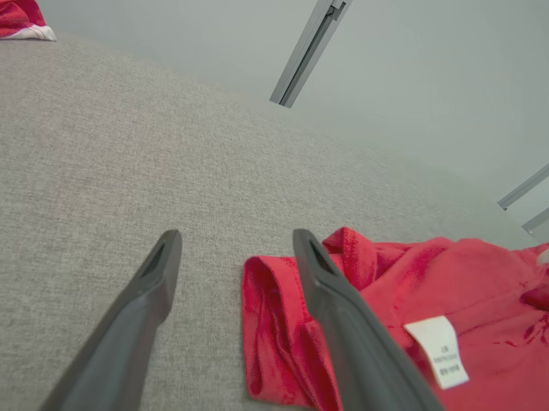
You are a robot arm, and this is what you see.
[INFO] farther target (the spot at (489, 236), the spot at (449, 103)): The spot at (449, 103)
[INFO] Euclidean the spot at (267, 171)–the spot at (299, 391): 6.0 inches
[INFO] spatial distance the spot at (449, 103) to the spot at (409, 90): 5.6 inches
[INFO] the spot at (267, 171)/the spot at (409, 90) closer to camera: The spot at (267, 171)
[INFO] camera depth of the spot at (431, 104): 31.4 inches
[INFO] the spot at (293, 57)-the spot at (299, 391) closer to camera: The spot at (299, 391)
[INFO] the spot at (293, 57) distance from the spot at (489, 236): 19.7 inches
